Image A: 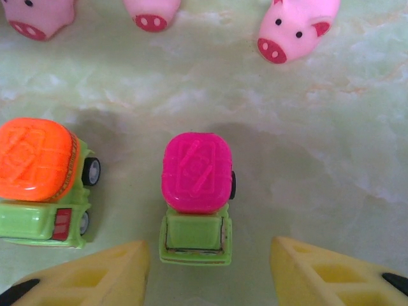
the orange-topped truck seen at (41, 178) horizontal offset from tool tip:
left: 5.7 cm
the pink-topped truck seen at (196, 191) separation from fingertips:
2.6 cm
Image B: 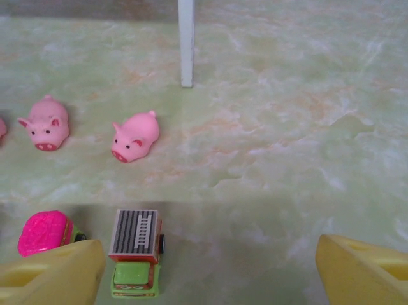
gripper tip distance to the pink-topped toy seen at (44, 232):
11.4 cm
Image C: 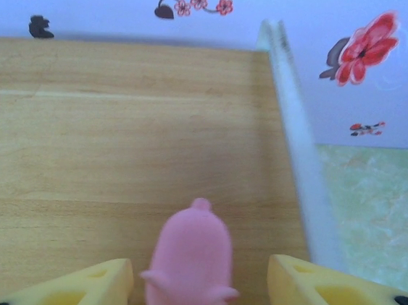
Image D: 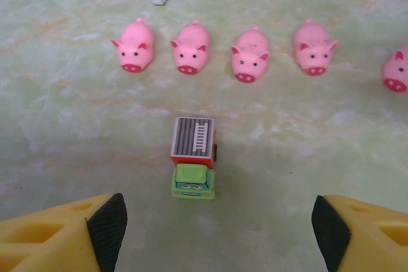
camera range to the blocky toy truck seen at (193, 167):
17.1 cm
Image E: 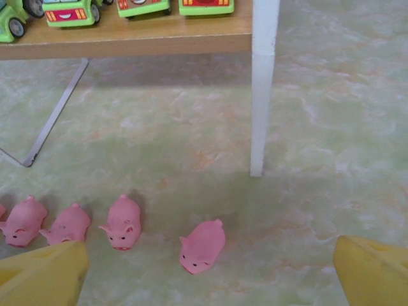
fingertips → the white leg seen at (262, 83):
10.2 cm
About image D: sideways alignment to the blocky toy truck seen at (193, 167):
left: 1.7 cm
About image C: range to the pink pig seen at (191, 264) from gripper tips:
0.4 cm
